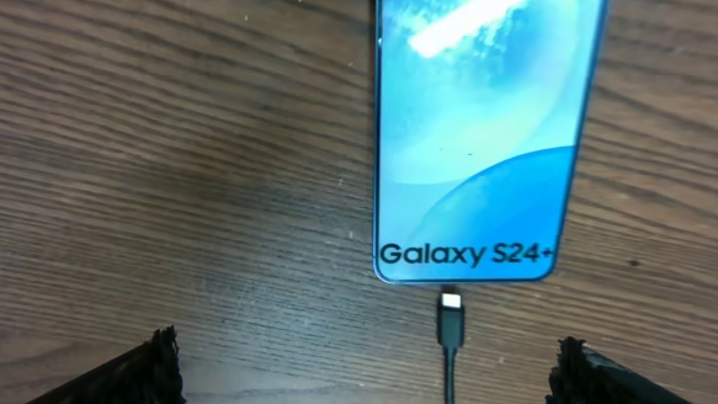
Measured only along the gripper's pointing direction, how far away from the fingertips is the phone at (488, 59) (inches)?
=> 3.0 in.
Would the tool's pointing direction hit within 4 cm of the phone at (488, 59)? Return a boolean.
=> False
